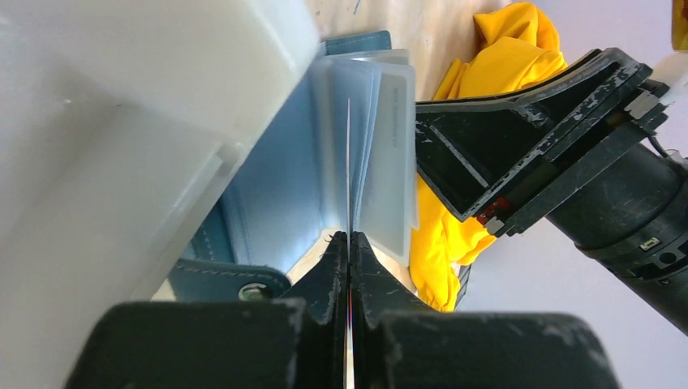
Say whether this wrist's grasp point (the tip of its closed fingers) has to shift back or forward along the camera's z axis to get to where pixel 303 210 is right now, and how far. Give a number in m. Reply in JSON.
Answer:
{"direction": "forward", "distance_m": 0.027}

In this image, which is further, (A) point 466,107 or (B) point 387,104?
(A) point 466,107

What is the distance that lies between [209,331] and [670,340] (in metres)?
0.769

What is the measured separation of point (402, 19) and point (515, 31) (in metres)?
0.191

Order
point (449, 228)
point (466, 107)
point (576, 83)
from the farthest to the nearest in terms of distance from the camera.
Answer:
point (449, 228), point (466, 107), point (576, 83)

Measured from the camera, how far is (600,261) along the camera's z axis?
18.3 centimetres

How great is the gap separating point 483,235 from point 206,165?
336 mm

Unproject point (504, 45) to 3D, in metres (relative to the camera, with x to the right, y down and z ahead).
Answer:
(0.141, -0.136, 0.318)

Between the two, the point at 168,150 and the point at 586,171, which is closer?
the point at 168,150

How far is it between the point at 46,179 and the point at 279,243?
9.2cm

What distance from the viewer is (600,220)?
0.549ft

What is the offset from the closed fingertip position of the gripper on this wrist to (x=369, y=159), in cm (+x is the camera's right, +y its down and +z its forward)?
(0.9, -3.6, 1.2)

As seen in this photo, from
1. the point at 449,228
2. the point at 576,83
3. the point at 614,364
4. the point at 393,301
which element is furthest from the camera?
the point at 614,364

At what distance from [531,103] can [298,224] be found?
0.125m

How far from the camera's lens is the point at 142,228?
0.080m

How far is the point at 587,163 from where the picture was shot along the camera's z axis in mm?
153

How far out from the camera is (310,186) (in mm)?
176

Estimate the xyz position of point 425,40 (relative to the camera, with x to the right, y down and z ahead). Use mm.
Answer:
(62, -125, 284)

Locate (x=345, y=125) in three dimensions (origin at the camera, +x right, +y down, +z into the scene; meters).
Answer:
(-0.002, -0.032, 0.161)

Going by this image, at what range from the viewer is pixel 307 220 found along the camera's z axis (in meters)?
0.180

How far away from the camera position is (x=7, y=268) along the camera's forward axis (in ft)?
0.297

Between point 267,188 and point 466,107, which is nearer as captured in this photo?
point 267,188

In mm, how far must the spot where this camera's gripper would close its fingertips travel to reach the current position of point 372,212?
26

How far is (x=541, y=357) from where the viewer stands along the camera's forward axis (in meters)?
0.031

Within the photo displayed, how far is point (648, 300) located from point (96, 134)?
24.8cm

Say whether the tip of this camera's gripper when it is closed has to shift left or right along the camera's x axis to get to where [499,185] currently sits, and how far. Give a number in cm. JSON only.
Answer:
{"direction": "right", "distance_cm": 7.6}

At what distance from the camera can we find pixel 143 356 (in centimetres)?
3.1
